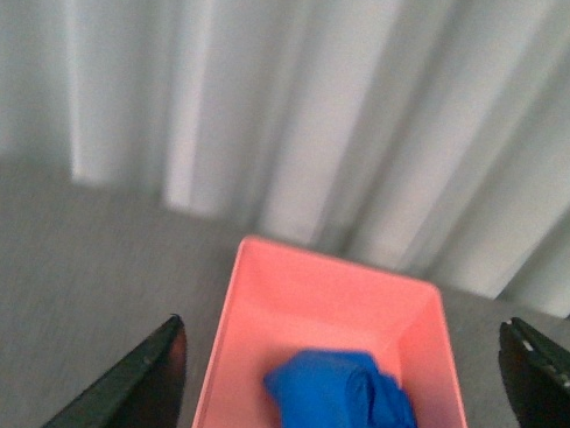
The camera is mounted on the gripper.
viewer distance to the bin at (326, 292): 58.1 cm
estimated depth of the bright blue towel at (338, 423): 41.0 cm
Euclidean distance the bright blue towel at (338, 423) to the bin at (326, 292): 19.3 cm
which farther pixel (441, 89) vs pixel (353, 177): Pixel (353, 177)
